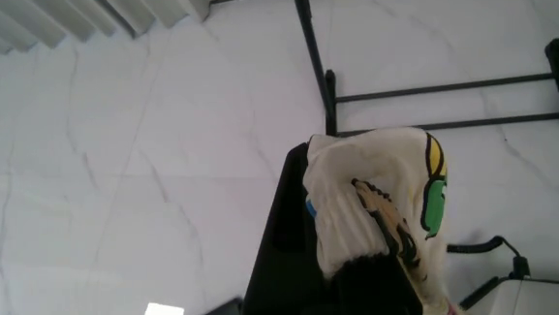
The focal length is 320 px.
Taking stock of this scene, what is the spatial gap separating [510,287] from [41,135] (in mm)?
1865

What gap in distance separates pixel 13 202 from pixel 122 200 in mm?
579

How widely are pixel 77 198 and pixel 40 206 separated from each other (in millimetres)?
186

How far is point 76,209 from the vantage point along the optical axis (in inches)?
49.54

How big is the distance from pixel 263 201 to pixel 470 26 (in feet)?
3.179

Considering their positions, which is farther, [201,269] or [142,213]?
[142,213]

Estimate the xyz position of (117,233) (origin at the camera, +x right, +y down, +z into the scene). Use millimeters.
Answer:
(-595, 279, 1157)

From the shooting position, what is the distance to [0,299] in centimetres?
117.3

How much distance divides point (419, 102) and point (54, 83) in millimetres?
1758

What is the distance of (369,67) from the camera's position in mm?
1169

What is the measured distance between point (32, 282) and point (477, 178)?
1573 mm

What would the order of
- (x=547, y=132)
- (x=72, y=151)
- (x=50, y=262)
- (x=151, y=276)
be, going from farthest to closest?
(x=72, y=151)
(x=50, y=262)
(x=151, y=276)
(x=547, y=132)

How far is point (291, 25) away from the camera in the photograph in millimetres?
1361

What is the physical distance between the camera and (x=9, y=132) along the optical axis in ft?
5.203

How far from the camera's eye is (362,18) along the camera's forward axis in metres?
1.270

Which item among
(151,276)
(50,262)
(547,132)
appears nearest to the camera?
(547,132)

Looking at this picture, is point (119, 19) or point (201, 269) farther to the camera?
point (119, 19)

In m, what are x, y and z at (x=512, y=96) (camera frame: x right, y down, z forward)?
(0.735, -0.193, 0.974)

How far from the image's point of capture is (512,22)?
3.545 ft

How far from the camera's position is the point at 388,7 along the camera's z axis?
1.254m

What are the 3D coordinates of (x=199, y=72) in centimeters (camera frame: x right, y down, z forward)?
(-35.2, -37.3, 138.9)

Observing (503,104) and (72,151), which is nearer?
(503,104)

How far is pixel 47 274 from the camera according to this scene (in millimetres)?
1161
